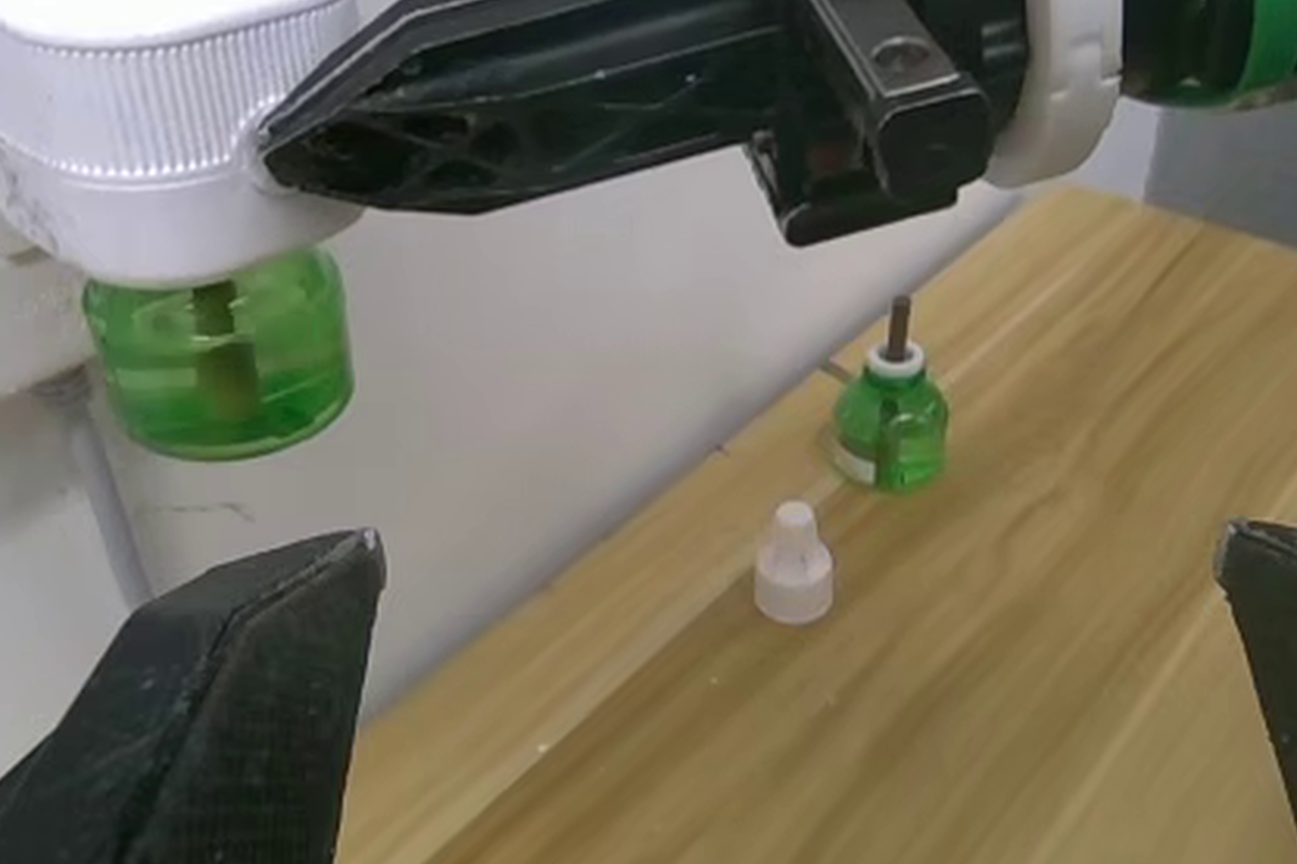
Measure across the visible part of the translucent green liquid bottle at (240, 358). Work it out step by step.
Real size ≈ 4.0 cm
Edge pixels: (107, 378), (348, 343)
Apparent size = √((348 − 107)² + (378 − 343)²) = 244 px
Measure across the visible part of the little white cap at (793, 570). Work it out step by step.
Real size ≈ 4.3 cm
Edge pixels: (793, 503), (793, 625)
Apparent size = 625 − 503 = 122 px
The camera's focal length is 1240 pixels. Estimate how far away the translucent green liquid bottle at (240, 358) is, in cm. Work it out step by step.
Depth = focal length × real size / apparent size = 1240 × 4.0 / 244 = 20.3 cm
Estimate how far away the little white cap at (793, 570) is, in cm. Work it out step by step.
Depth = focal length × real size / apparent size = 1240 × 4.3 / 122 = 43.7 cm
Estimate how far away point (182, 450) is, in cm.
21.4
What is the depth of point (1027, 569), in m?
0.435
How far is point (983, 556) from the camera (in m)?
0.442
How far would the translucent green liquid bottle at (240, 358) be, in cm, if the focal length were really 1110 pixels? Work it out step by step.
Depth = focal length × real size / apparent size = 1110 × 4.0 / 244 = 18.2 cm
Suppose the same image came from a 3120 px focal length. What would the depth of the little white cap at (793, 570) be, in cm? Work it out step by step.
Depth = focal length × real size / apparent size = 3120 × 4.3 / 122 = 110.0 cm
